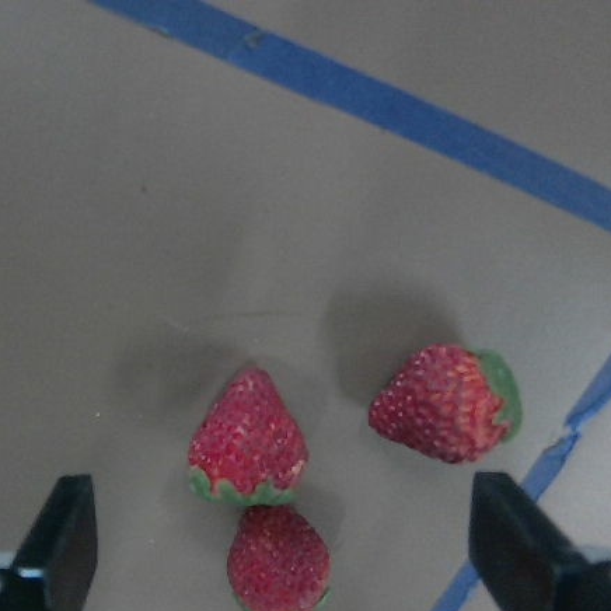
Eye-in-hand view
how to center the jaws on the strawberry at (451,405)? left or right, up or down, how much
No need to be exact. -> 44 millimetres right, 19 millimetres up.
The strawberry at (451,405) — how far ahead of the fingertips along the approach axis? No need to be exact. -> 12 millimetres.
